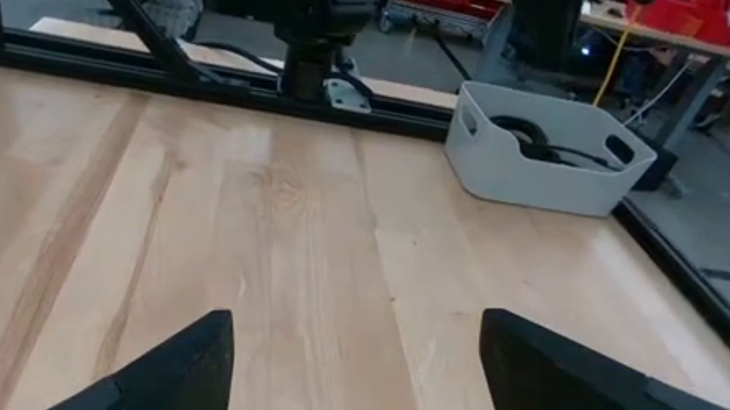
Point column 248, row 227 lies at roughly 0.427 meters from the camera.
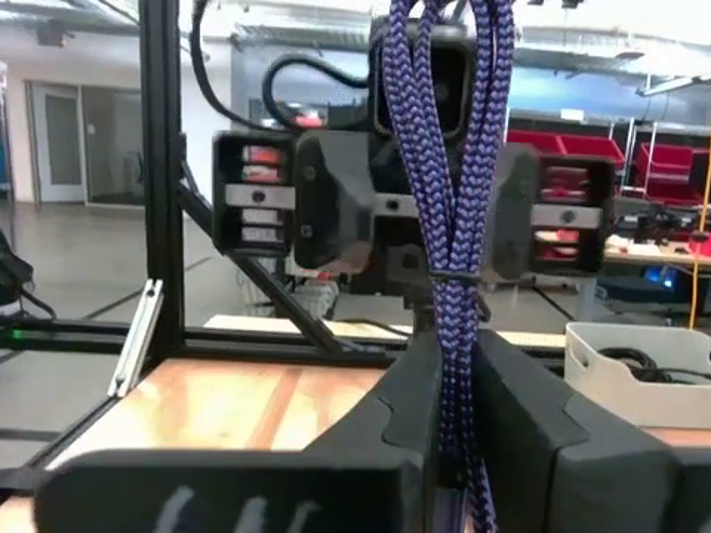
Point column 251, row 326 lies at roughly 0.757 meters from the camera.
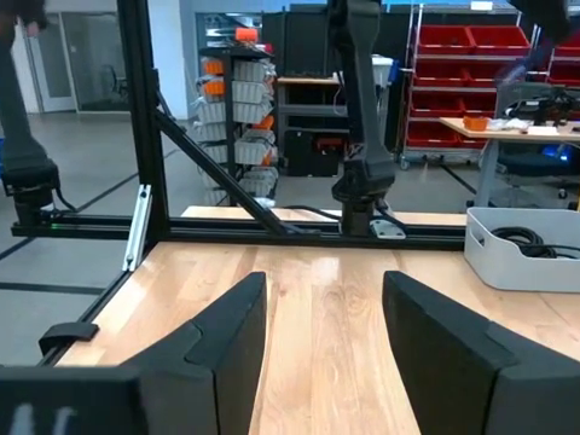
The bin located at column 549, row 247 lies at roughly 0.571 meters from the camera.
